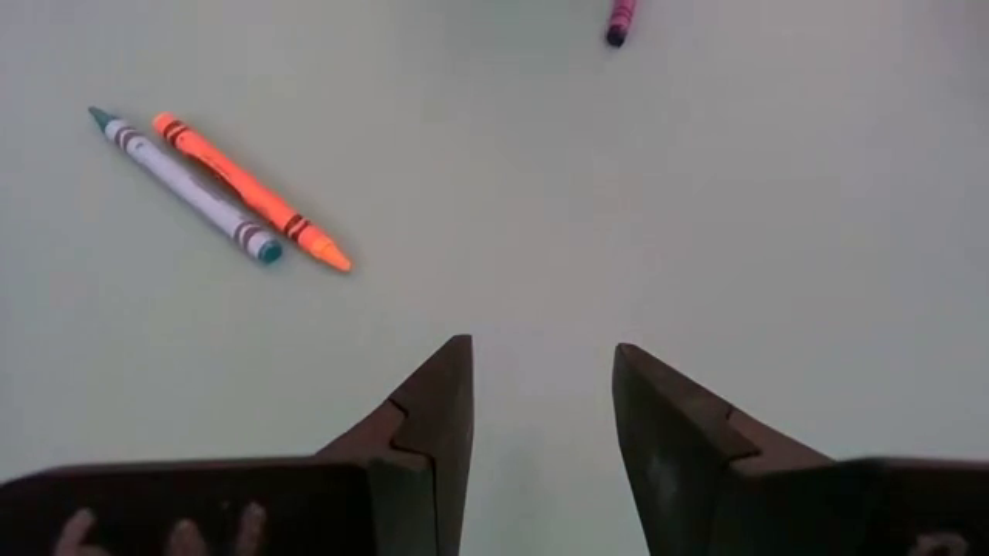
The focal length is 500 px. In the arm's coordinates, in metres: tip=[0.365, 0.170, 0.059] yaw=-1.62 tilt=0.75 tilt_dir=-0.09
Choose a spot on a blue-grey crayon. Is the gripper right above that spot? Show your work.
Blue-grey crayon: at (187, 184)
Spot straight below the gripper: (527, 403)
Error right in the picture ≈ -0.118 m
Error up in the picture ≈ 0.071 m
Picture right, in the arm's axes = (cos(yaw), sin(yaw)) = (cos(-1.62), sin(-1.62)) = (-0.049, -0.999)
Picture up, in the arm's axes = (-sin(yaw), cos(yaw)) = (0.999, -0.049)
Move = error right × picture right + error up × picture up = -0.118 × (-0.049, -0.999) + 0.071 × (0.999, -0.049) = (0.077, 0.114) m
Target = tip + move = (0.365, 0.170) + (0.077, 0.114) = (0.442, 0.284) m
Distance to move = √(0.077² + 0.114²) = 0.138 m
Lined up (within 0.02 m)? 0.138 ≥ 0.02, so no
